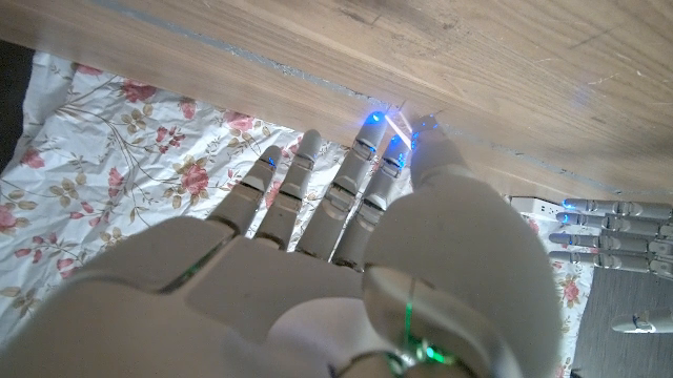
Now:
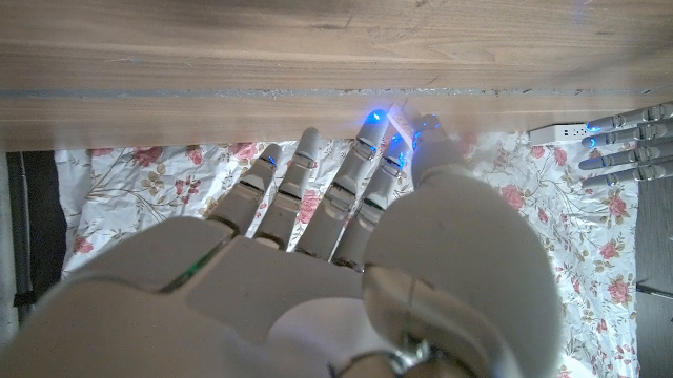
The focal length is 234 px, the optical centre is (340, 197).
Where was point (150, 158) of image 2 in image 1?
[140, 95]
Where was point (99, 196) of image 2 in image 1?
[69, 114]
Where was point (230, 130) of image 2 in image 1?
[232, 95]
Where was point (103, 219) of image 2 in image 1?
[66, 140]
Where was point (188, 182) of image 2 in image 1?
[172, 133]
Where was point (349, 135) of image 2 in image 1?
[346, 143]
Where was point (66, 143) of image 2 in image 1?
[52, 46]
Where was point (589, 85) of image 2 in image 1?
[573, 168]
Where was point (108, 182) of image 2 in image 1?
[86, 103]
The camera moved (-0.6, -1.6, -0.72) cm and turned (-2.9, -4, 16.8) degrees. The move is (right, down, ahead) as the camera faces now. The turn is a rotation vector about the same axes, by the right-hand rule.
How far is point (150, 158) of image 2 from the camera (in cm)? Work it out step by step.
In image 1: (140, 95)
Lens distortion: small, but non-square pixels can throw off triangulation
Depth ≈ 48.4 cm
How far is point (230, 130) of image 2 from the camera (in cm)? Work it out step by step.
In image 1: (232, 95)
Lens distortion: small, but non-square pixels can throw off triangulation
Depth ≈ 42.3 cm
